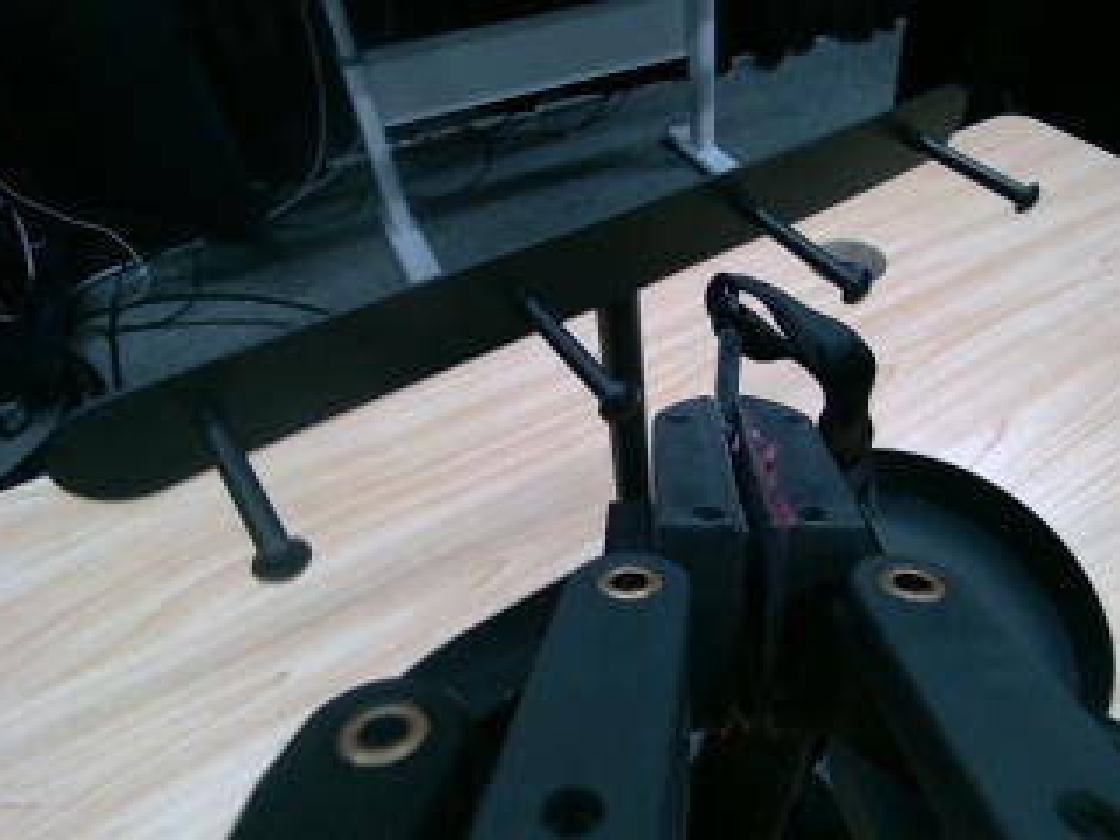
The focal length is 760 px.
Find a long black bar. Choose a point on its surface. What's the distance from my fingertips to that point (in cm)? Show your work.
Where the fingertips would meet: at (716, 471), depth: about 11.4 cm
Long black bar: at (127, 446), depth: about 13.4 cm
Ahead = object depth - fingertip depth = 13.4 - 11.4 = 2.0 cm
Right of the fingertips: about -10.3 cm
Down from the fingertips: about -0.3 cm
Straight-line distance = sqrt(ahead^2 + right^2 + down^2) = sqrt(2.0^2 + (-10.3)^2 + (-0.3)^2) = 10.5 cm
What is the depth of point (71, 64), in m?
1.295
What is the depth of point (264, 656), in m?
0.313
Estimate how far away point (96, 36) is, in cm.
122.7
